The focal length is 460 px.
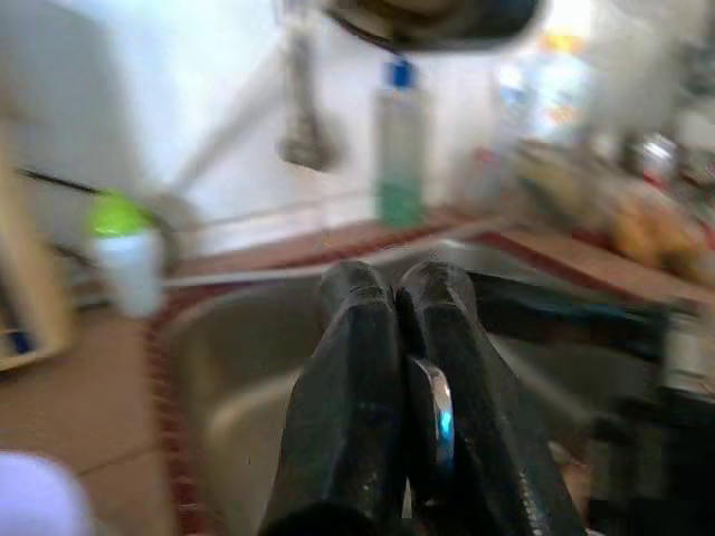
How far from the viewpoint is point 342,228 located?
0.605 metres

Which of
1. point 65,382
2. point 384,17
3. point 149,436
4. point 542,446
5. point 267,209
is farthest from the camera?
point 267,209

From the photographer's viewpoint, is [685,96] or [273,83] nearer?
[273,83]

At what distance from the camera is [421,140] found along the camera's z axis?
1.888 feet

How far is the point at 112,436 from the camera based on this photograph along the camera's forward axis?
29.6cm

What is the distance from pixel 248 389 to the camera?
1.636 feet

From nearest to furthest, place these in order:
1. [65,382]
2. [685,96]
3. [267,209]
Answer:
[65,382] → [267,209] → [685,96]

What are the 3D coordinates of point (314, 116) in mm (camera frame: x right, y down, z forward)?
(-55, -183, 537)

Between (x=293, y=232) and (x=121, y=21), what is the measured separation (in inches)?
11.15

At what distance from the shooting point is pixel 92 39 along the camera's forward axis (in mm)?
409

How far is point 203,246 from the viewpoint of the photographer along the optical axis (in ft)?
1.743

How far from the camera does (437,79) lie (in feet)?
2.000

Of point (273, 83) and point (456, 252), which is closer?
point (273, 83)

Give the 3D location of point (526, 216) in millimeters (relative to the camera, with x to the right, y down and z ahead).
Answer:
(215, -69, 579)

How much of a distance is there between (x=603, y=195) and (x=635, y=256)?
79 mm

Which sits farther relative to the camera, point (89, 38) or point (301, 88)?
point (301, 88)

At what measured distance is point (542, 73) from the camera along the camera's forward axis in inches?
24.68

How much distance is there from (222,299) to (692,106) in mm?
903

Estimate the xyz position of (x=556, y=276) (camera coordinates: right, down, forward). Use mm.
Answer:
(218, 8, 497)

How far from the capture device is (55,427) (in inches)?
11.95

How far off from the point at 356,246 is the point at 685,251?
0.364m

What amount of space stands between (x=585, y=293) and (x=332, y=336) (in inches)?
18.38

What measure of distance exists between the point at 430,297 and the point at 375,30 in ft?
1.643
